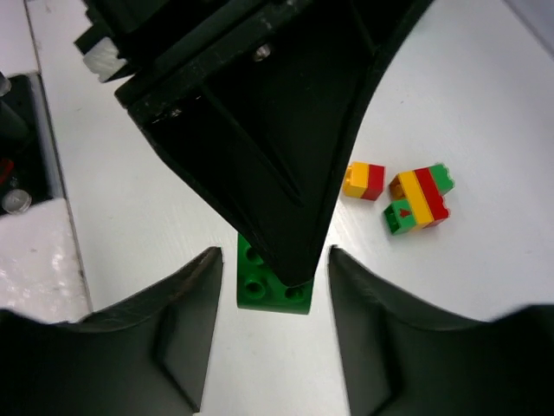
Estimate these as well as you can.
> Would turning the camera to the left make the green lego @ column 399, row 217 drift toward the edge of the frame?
yes
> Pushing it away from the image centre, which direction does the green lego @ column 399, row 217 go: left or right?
right
